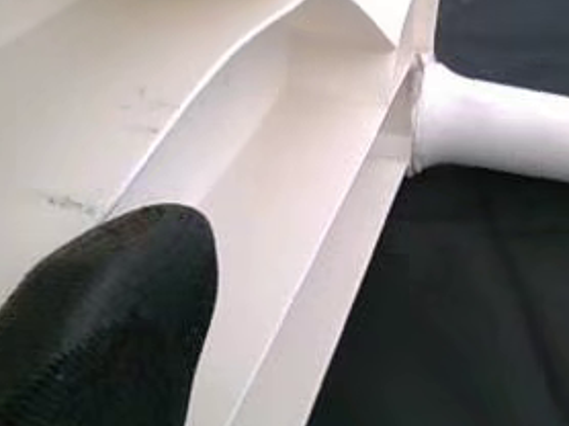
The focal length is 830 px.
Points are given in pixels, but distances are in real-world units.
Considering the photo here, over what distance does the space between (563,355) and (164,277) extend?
22.0cm

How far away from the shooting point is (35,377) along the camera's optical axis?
6.8 cm

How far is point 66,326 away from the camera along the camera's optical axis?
73 mm

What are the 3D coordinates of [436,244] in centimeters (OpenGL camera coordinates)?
(6.1, -1.3, -33.0)

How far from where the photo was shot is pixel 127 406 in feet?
0.26

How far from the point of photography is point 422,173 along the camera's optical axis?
0.38 metres

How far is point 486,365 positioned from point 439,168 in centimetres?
12.4

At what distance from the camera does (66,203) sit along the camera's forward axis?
0.12 metres

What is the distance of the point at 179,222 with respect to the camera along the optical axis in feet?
0.31

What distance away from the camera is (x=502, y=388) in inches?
10.42

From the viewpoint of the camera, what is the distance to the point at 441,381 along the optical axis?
0.27 meters

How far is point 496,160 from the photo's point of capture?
0.35 metres

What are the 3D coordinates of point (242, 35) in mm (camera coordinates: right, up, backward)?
(-8, 33, -157)

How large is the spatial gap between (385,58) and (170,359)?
0.719ft

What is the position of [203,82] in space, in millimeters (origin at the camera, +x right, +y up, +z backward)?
(-13, 21, -139)
